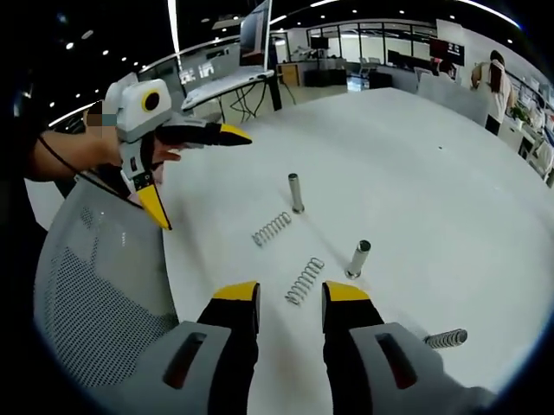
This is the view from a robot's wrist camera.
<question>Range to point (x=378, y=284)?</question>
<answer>I'd estimate 15.6 centimeters.</answer>
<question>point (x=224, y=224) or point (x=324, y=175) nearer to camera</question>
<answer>Point (x=224, y=224) is closer.</answer>
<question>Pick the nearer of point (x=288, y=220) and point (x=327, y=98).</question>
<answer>Should be point (x=288, y=220).</answer>
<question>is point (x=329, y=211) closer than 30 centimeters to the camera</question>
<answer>Yes</answer>
